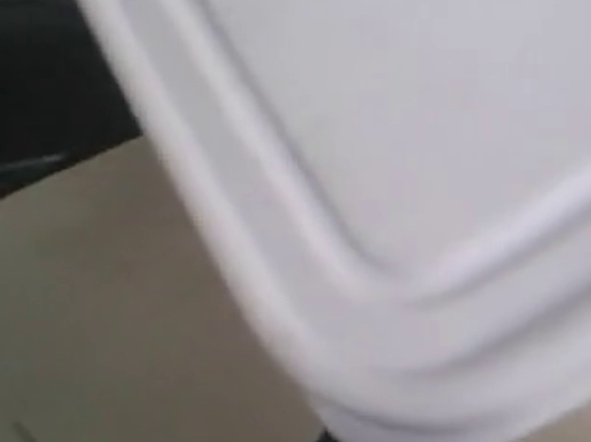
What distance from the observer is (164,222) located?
0.212 m

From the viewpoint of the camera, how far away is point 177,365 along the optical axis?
20.4 cm

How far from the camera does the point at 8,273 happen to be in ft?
0.811

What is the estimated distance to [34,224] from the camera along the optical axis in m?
0.243

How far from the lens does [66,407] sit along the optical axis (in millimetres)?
226

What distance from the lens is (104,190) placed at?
0.227 meters

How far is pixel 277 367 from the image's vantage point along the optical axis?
0.186m

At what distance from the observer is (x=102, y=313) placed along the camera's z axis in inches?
8.74
